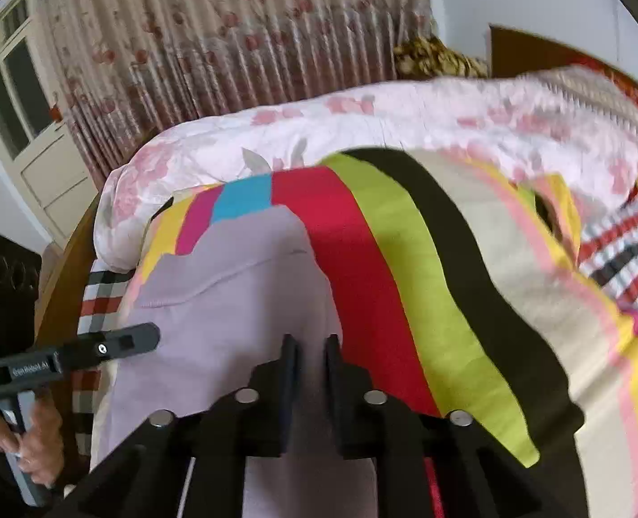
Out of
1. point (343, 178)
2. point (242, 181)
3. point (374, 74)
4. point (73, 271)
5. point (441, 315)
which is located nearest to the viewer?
point (441, 315)

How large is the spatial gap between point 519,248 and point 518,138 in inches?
24.19

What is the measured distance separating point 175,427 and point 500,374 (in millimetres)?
166

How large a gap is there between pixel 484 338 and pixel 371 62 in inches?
73.43

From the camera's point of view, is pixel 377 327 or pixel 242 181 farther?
pixel 242 181

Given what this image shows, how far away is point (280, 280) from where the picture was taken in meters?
0.155

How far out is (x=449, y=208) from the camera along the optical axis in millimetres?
224

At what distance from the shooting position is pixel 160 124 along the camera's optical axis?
4.431ft

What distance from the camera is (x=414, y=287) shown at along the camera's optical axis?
0.579 ft

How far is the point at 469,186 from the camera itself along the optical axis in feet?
0.815

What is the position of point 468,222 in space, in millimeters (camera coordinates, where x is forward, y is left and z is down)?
(219, -132, -34)

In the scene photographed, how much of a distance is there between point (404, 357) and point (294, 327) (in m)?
0.068

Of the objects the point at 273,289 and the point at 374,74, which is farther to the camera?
the point at 374,74

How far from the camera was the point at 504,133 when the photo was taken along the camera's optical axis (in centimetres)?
59.2

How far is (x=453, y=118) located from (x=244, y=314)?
90.4cm

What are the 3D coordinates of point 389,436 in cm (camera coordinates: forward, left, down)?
(6.0, -1.9, 4.6)

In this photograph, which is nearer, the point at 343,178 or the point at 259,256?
the point at 259,256

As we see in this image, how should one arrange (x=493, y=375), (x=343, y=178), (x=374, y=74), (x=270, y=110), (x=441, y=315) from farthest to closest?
(x=374, y=74) → (x=270, y=110) → (x=343, y=178) → (x=441, y=315) → (x=493, y=375)

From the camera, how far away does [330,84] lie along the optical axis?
4.914ft

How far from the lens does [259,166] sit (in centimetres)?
51.6

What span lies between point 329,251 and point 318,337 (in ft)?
0.285

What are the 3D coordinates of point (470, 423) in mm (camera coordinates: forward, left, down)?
(63, -47, 48)

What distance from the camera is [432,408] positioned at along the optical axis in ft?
0.411
